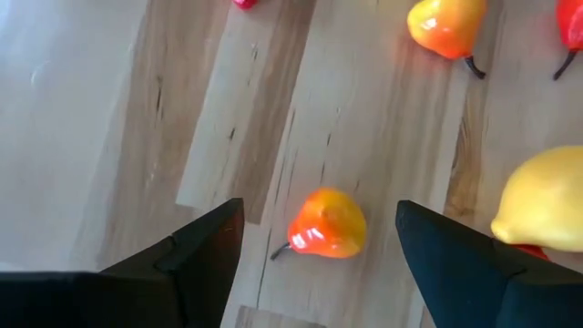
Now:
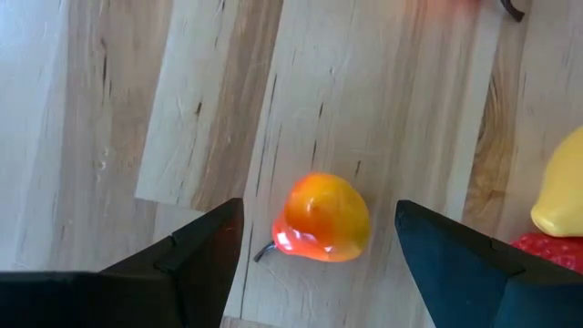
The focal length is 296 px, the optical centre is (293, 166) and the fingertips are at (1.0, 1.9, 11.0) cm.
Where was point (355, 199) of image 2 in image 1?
[355, 209]
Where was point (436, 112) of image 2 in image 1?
[419, 145]
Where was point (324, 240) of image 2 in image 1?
[331, 240]
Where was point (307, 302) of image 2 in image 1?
[313, 294]
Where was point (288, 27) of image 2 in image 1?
[305, 74]
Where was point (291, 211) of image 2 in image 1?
[304, 218]
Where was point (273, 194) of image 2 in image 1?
[289, 204]
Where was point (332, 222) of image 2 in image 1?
[337, 226]
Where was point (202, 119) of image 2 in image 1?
[234, 142]
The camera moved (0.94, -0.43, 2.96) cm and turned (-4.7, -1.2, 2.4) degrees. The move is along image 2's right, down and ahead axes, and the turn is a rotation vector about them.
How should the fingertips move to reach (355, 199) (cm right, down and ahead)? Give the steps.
Same point in image 1: (355, 209)
Lens distortion: small
Without the rotation = (355, 209) rotated by (4.7, 1.2, -2.4) degrees = (362, 182)
Shift in y = 182 - 199 = -17 px
Pixels from centre = 182 - 166 = 16 px
Depth = (focal length · move down - pixels from centre · move ahead) / shift = (296 · (-0.43) - 16 · 2.96) / (-17) = (-127.28 - 47.36) / (-17) = -174.64 / (-17) = 10.3 cm
Right of the camera = (x - centre x) · depth / focal length = (355 - 293) · 10.3 / 296 = 2.2 cm
Down from the camera = (y - centre y) · depth / focal length = (199 - 166) · 10.3 / 296 = 1.1 cm
From the fingertips = (right, down, depth) - fingertips = (2.2, 1.1, 10.3) - (1.0, 1.9, 11.0) = (1.2, -0.8, -0.7) cm
Would the fingertips close on that exact spot? yes
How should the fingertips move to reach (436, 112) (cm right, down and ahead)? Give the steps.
Same point in image 1: (419, 145)
Lens distortion: small
Without the rotation = (419, 145) rotated by (4.7, 1.2, -2.4) degrees = (426, 115)
Shift in x = 426 - 436 = -10 px
Pixels from centre = 426 - 293 = 133 px
Depth = (focal length · move right - pixels from centre · move ahead) / shift = (296 · 0.94 - 133 · 2.96) / (-10) = (278.24 - 393.68) / (-10) = -115.44 / (-10) = 11.5 cm
Right of the camera = (x - centre x) · depth / focal length = (436 - 293) · 11.5 / 296 = 5.6 cm
Down from the camera = (y - centre y) · depth / focal length = (112 - 166) · 11.5 / 296 = -2.1 cm
From the fingertips = (right, down, depth) - fingertips = (5.6, -2.1, 11.5) - (1.0, 1.9, 11.0) = (4.6, -4.0, 0.5) cm
Would the fingertips close on that exact spot? no
